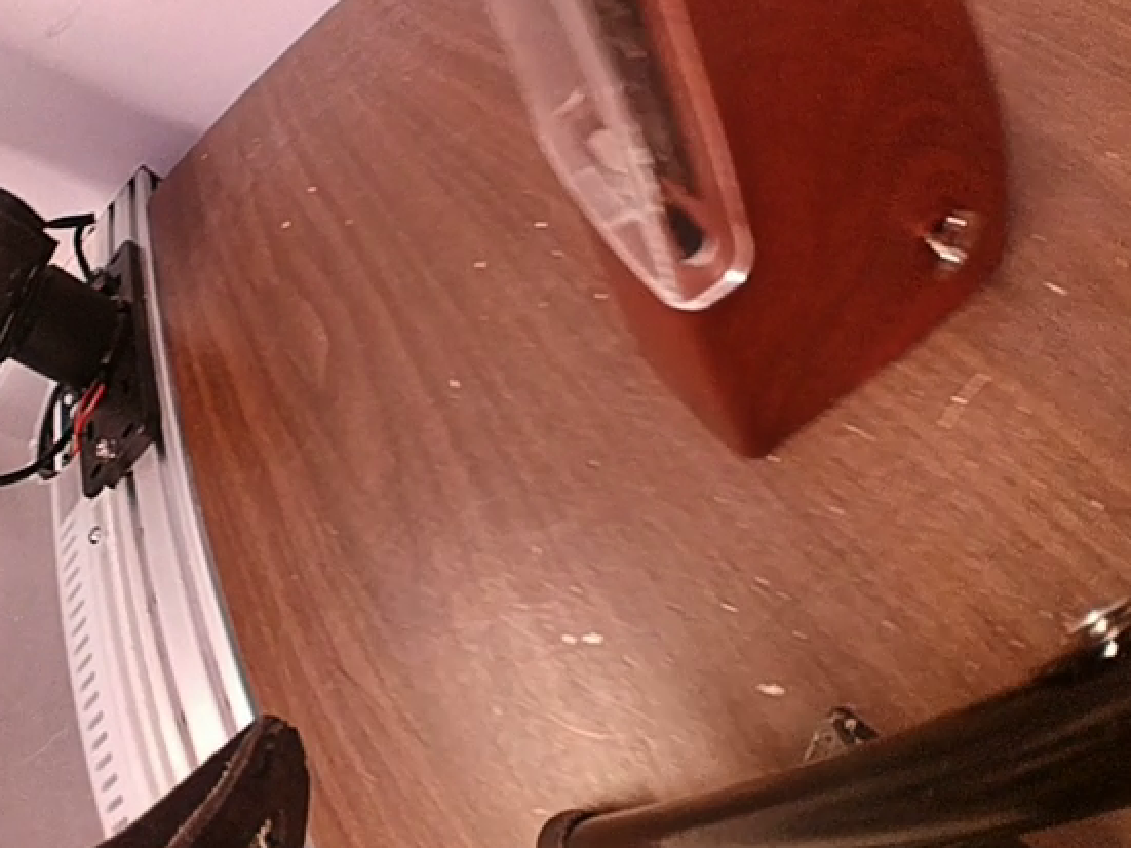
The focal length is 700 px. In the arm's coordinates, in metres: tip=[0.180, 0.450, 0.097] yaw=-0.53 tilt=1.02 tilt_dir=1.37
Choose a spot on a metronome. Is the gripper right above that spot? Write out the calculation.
Metronome: pixel (760, 87)
Spot straight below the gripper: (703, 747)
Gap right in the picture ≈ 0.051 m
Gap up in the picture ≈ 0.093 m
Picture right, in the arm's axes = (cos(yaw), sin(yaw)) = (cos(-0.53), sin(-0.53)) = (0.863, -0.506)
Picture up, in the arm's axes = (-sin(yaw), cos(yaw)) = (0.506, 0.863)
Move = gap right × picture right + gap up × picture up = 0.051 × (0.863, -0.506) + 0.093 × (0.506, 0.863) = (0.091, 0.054) m
Target = tip + move = (0.180, 0.450) + (0.091, 0.054) = (0.271, 0.504) m
Length of the move = √(0.091² + 0.054²) = 0.106 m
Lined up (within 0.02 m)? 0.106 ≥ 0.02, so no
